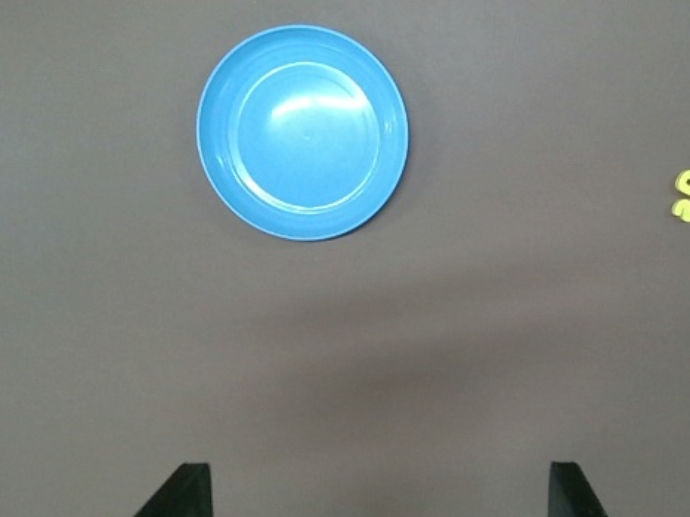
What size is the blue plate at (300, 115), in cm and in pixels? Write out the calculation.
True span: about 19.8 cm
Edge pixels: (302, 25), (302, 240)
Apparent span = 240 - 25 = 215 px
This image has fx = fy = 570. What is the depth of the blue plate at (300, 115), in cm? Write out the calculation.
Depth = focal length * true span / apparent span = 570 * 19.8 / 215 = 52.5 cm
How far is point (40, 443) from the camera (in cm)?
60.8
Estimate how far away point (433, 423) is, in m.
0.614
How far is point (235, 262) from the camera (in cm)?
57.7
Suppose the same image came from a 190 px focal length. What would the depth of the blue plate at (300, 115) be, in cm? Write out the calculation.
Depth = focal length * true span / apparent span = 190 * 19.8 / 215 = 17.5 cm
